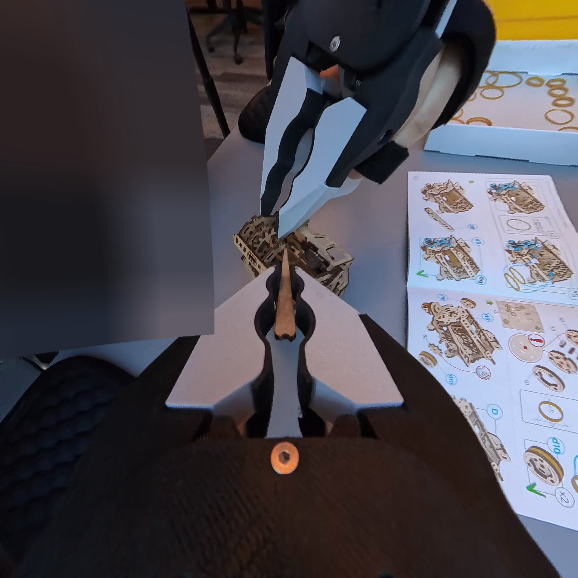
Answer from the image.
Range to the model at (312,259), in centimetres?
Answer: 18.3 cm
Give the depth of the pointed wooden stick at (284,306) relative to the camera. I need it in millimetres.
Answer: 110 mm
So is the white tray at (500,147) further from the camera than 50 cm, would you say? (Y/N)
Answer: N
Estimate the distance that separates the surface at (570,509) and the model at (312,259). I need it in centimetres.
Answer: 22.6 cm
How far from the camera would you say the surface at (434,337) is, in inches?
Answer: 8.0 in
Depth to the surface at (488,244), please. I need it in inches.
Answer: 9.1 in
